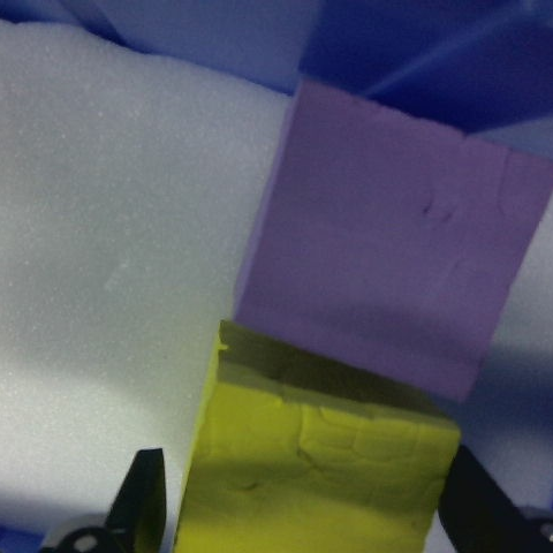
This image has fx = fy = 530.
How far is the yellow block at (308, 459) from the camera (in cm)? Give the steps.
True span ≈ 6.2 cm
Opposite edges: (198, 436), (441, 488)
Apparent span = sqrt((441 - 198)^2 + (488 - 436)^2) = 249 px
Distance from the camera = focal length * true span / apparent span = 530 * 6.2 / 249 = 13.2 cm
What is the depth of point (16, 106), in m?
0.167
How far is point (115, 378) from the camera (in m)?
0.183
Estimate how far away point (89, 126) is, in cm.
16.8
